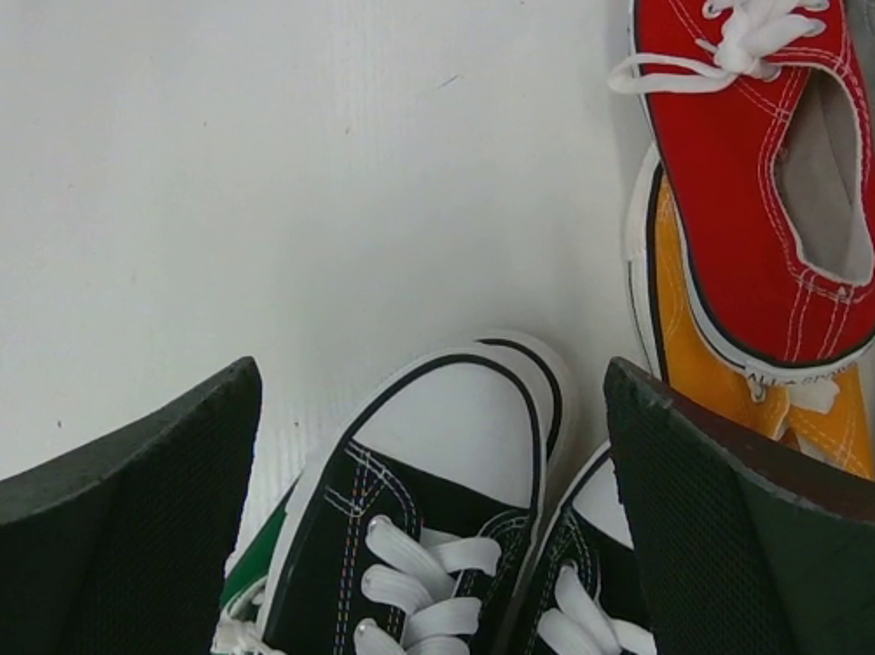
compared to the orange shoe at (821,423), the black canvas sneaker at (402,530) is more to the left in this shot.
Vertical direction of the black canvas sneaker from the orange shoe in the frame: down
